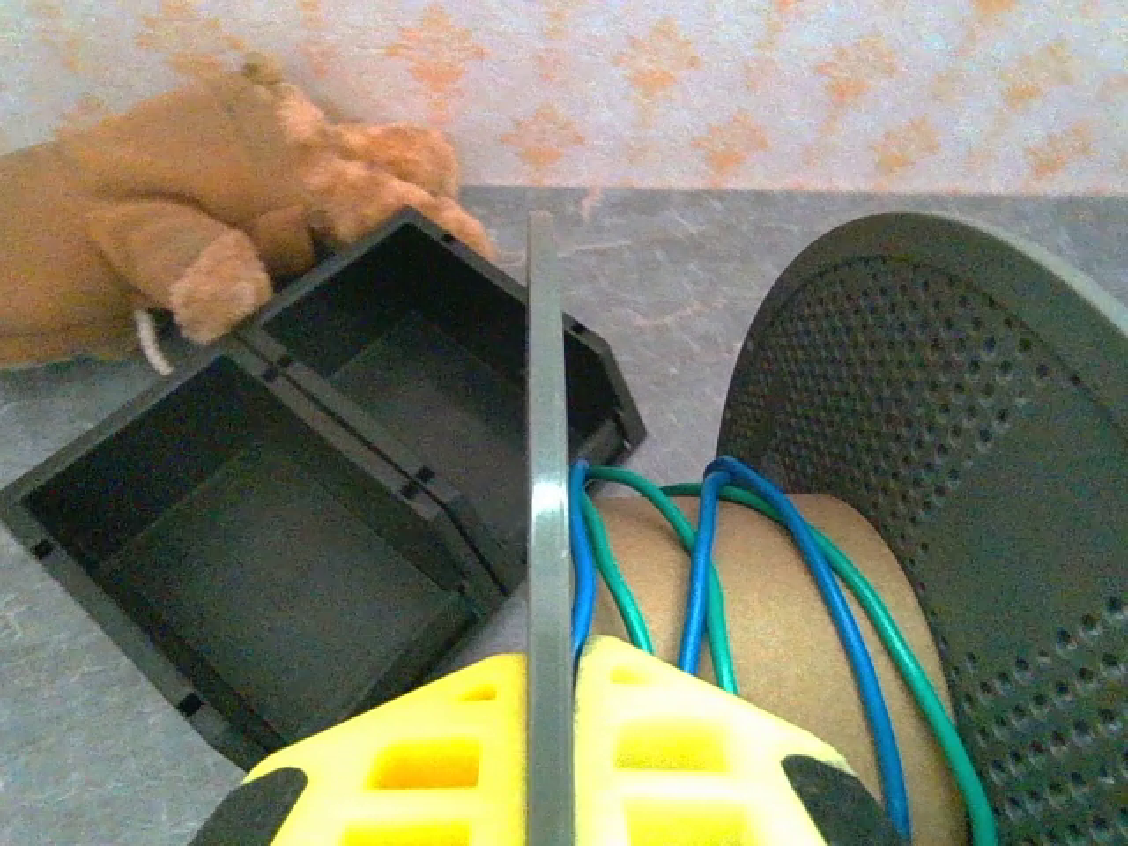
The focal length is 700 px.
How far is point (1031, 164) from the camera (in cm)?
57.1
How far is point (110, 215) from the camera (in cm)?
32.8
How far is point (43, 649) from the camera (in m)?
0.323
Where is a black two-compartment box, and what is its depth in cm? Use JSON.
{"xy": [291, 524], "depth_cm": 36.4}
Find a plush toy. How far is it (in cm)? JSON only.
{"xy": [198, 194], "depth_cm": 34.3}
